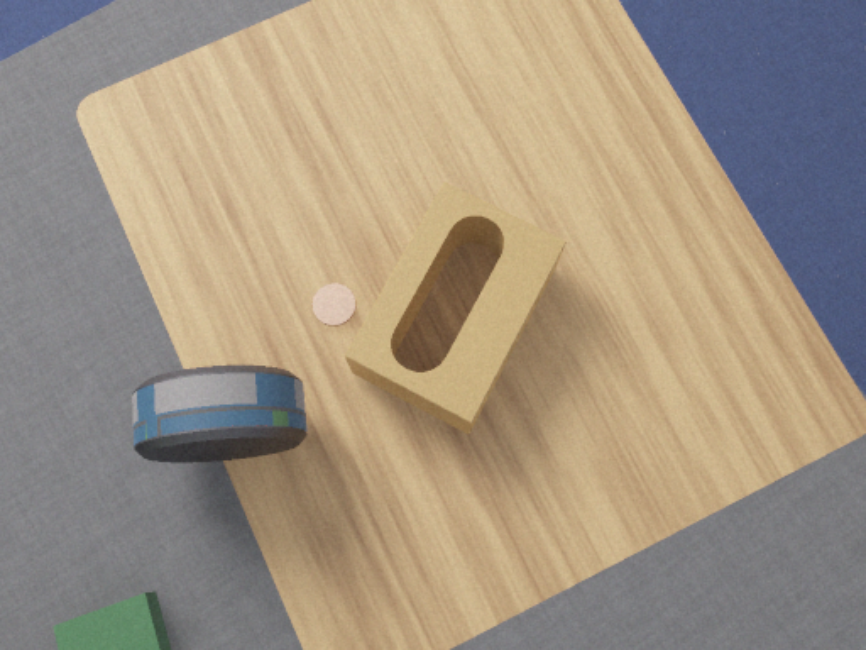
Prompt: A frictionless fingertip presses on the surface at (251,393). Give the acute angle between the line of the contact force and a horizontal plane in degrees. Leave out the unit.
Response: 58

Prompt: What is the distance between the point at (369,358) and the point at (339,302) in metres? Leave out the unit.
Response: 0.063

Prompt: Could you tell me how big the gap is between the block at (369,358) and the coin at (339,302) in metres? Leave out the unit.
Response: 0.016

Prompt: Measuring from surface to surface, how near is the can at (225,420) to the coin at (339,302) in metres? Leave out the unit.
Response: 0.046

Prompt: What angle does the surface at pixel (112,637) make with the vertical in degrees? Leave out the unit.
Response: 90

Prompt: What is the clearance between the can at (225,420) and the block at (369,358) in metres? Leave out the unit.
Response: 0.025

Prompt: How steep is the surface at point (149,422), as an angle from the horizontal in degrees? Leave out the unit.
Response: 39

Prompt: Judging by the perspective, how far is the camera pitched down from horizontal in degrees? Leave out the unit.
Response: 75

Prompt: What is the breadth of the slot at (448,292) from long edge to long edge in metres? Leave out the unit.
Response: 0.031

